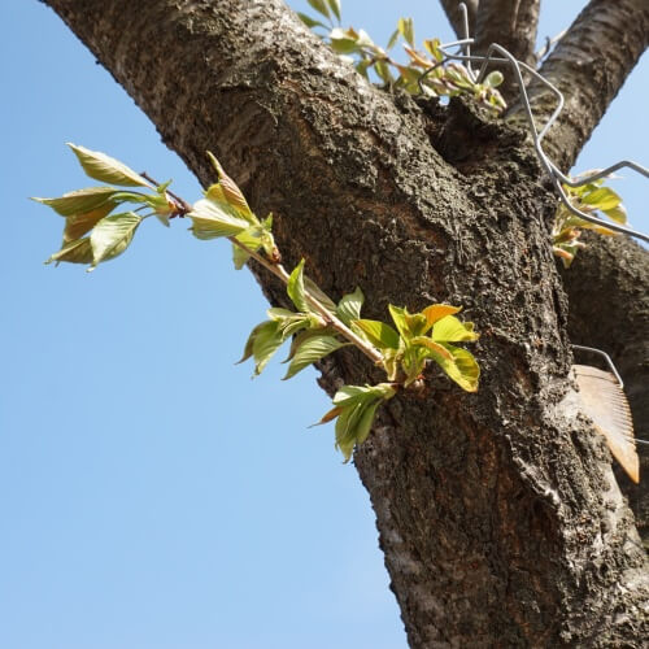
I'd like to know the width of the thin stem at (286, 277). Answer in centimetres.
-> 0.5 cm
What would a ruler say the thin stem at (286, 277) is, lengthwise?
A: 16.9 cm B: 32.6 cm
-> A: 16.9 cm
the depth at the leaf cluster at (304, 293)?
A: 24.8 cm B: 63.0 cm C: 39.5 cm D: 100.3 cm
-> B: 63.0 cm
